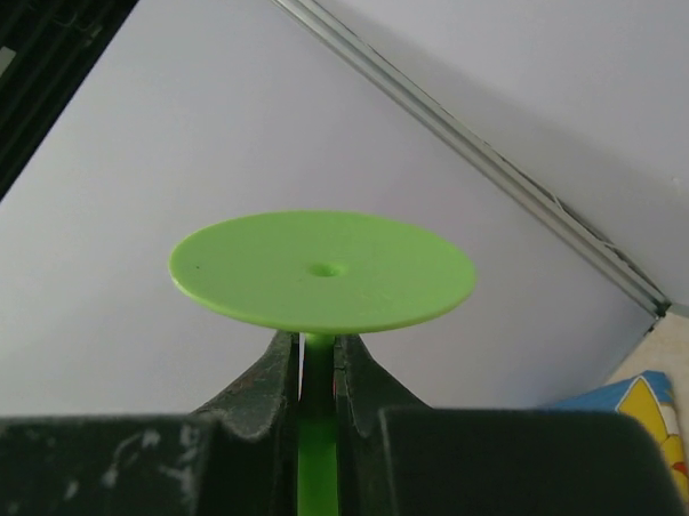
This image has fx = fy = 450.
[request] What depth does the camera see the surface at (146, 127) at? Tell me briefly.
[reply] The estimated depth of the surface at (146, 127) from the camera is 25.6 inches.
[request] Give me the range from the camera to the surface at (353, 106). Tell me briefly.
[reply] The camera is separated from the surface at (353, 106) by 26.5 inches.
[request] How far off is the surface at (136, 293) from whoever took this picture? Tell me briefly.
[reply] The distance between the lens and the surface at (136, 293) is 26.8 inches.
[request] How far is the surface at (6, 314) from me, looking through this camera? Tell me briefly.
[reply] The depth of the surface at (6, 314) is 26.4 inches.
